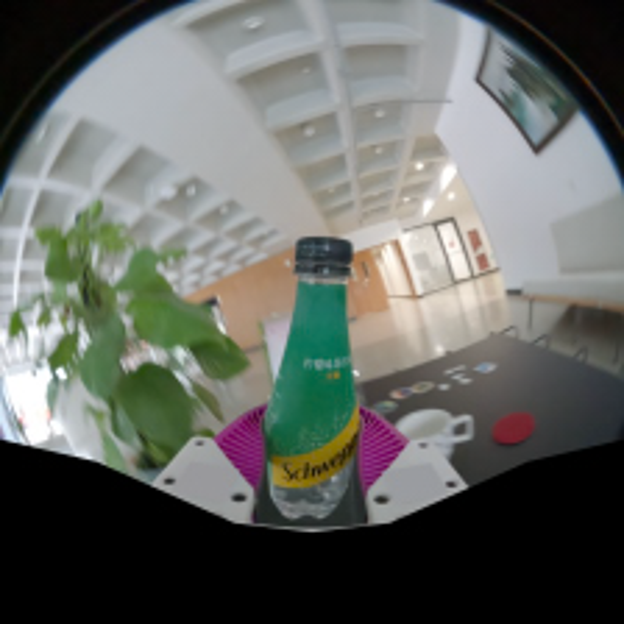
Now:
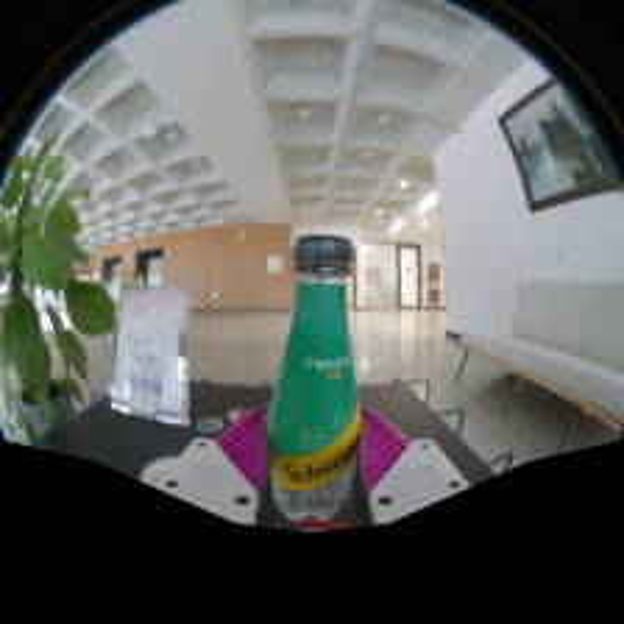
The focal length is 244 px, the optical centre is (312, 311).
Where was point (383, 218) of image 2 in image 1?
[412, 204]
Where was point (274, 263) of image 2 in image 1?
hidden
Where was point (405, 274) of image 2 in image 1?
[450, 249]
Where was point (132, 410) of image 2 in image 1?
hidden
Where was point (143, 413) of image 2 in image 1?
hidden
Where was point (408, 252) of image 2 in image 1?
[445, 227]
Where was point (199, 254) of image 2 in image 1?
[253, 292]
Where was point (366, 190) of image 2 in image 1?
[389, 183]
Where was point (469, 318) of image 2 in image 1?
[522, 272]
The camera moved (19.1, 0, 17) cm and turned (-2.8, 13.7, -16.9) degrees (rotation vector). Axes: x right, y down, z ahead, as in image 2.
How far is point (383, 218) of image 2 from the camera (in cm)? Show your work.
Match in image 1: (412, 204)
Lens distortion: too large to triangulate
Depth: about 651.8 cm
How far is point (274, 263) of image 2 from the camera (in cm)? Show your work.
Match in image 1: hidden, so can't triangulate
Depth: about 684.8 cm
